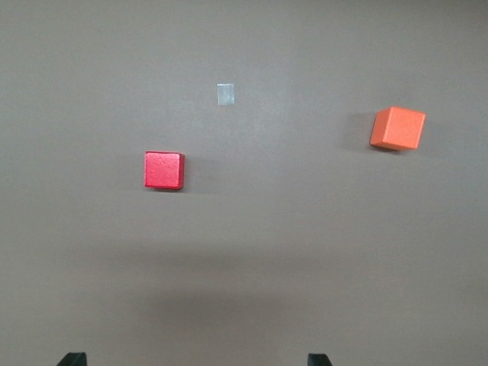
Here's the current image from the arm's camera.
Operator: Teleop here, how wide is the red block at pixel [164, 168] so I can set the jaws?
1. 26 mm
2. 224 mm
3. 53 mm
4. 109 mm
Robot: 3.
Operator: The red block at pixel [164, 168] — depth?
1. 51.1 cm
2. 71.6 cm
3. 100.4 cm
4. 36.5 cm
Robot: 1.
